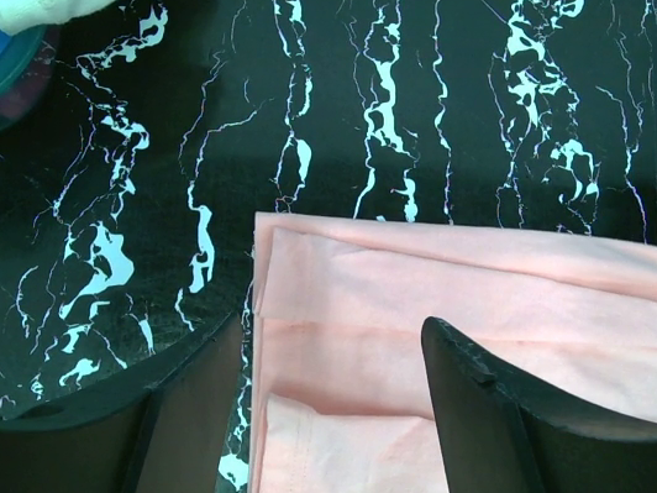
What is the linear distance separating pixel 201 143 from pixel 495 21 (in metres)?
0.217

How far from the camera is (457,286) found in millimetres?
296

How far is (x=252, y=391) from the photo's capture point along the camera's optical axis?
0.273 metres

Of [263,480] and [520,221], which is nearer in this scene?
[263,480]

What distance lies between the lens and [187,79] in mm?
305

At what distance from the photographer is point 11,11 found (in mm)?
202

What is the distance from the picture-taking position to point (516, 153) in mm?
319

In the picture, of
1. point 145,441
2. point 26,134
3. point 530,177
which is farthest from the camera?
point 530,177

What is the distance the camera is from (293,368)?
0.911 ft

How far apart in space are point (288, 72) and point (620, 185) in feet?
0.770

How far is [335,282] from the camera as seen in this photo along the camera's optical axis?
11.41 inches

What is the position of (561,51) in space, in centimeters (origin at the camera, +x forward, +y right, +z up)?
(33.7, 16.3, 13.6)

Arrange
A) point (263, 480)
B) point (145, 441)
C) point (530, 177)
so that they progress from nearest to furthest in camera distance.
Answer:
point (145, 441), point (263, 480), point (530, 177)

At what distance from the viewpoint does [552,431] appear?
6.2 centimetres

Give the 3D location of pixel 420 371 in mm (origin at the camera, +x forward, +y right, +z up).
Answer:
(286, 55, -75)

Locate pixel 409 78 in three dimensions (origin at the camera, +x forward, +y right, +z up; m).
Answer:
(0.321, 0.053, 0.110)

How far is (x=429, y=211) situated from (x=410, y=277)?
0.044 metres

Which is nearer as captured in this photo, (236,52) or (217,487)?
(217,487)

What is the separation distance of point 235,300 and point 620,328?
0.244m

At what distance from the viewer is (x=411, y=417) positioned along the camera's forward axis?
0.911ft

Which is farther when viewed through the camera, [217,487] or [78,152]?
[78,152]

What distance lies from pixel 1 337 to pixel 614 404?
14.46 inches

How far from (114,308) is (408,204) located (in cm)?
18.6
